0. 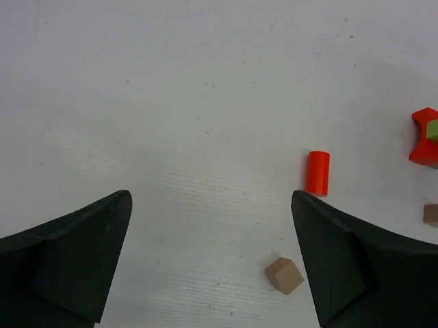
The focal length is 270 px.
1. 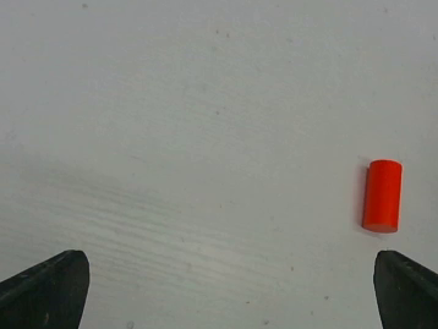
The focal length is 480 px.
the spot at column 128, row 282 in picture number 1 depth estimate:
26.3 cm
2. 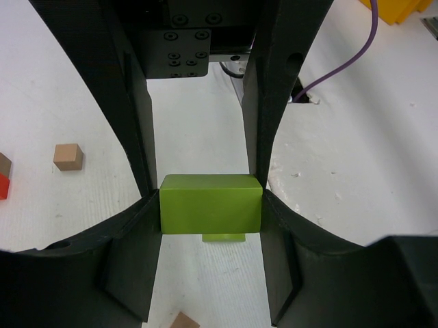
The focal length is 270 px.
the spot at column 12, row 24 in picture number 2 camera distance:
44.3 cm
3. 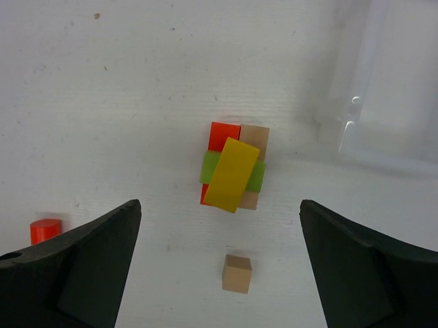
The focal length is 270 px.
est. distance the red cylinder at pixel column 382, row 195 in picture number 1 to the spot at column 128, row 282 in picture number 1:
18.8 cm
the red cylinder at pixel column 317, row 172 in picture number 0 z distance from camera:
31.1 cm
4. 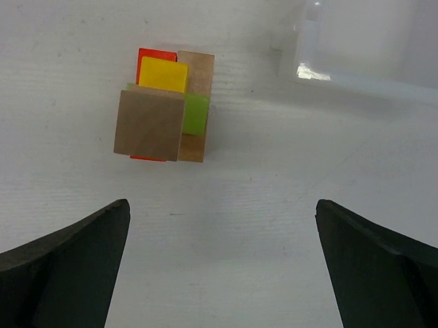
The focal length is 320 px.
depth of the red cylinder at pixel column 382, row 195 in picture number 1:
33.6 cm
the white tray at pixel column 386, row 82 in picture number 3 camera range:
25.0 cm
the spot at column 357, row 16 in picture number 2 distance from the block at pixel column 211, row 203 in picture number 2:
66.9 cm
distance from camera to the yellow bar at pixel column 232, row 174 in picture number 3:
19.3 cm
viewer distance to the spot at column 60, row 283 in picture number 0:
8.7 cm
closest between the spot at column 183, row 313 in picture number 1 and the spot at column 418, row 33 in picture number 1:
the spot at column 183, row 313 in picture number 1
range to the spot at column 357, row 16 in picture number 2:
60.8 cm
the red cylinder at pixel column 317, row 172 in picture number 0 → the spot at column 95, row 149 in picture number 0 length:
24.3 cm
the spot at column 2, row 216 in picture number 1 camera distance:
24.6 cm
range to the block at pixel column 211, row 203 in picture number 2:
14.6 cm
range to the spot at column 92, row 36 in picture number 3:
24.8 cm
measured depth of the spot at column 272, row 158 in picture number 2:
40.1 cm
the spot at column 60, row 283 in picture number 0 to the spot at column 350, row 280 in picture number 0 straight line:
9.3 cm
